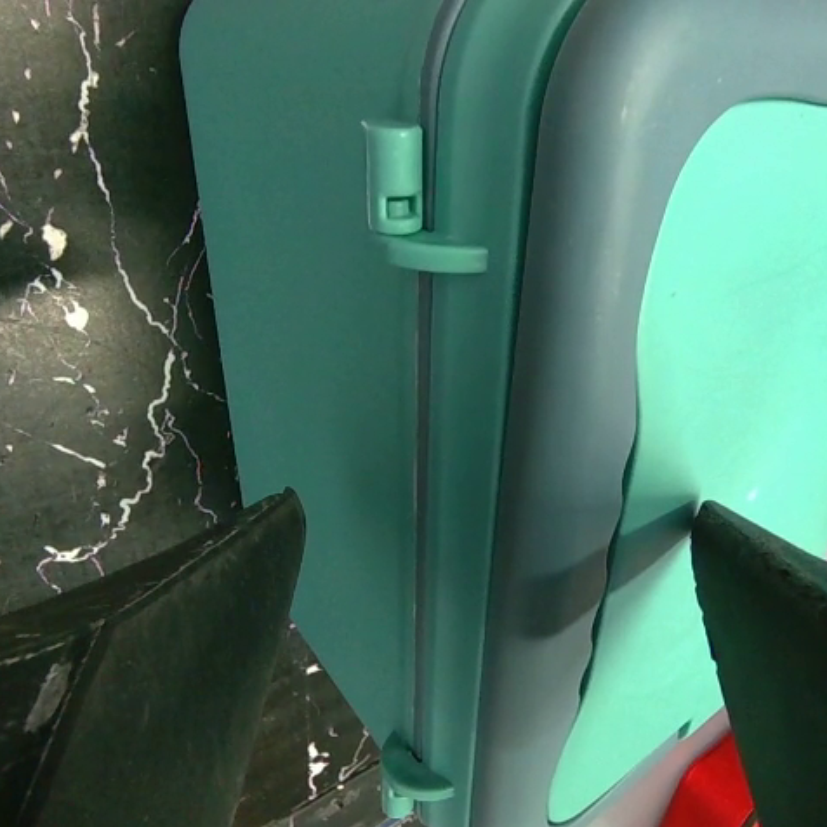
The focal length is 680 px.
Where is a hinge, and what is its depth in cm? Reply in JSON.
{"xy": [395, 143], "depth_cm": 9.0}
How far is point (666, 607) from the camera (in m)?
0.15
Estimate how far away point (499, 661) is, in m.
0.12
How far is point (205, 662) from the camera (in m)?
0.10
